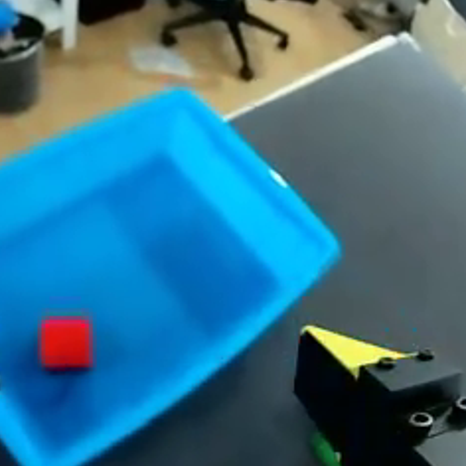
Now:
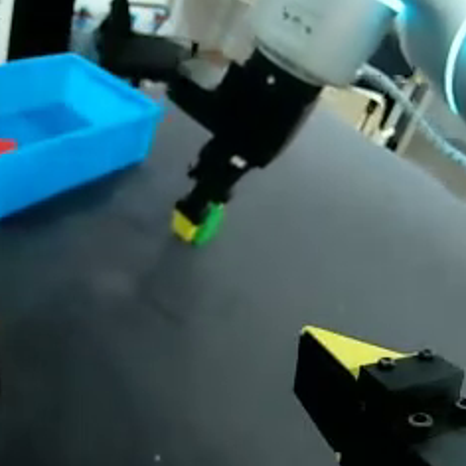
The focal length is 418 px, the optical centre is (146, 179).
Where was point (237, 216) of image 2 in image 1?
hidden
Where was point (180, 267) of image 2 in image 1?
out of view
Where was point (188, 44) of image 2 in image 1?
out of view
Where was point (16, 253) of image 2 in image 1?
out of view
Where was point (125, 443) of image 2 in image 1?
out of view
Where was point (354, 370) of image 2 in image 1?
on the gripper
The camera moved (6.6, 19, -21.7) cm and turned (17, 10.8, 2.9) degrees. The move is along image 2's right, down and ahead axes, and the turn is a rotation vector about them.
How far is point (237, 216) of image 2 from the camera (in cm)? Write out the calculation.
Match in image 1: hidden, so can't triangulate
Depth by eye: about 46.0 cm
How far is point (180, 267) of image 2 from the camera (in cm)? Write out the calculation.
Match in image 1: out of view, so can't triangulate
Depth by eye: about 37.5 cm
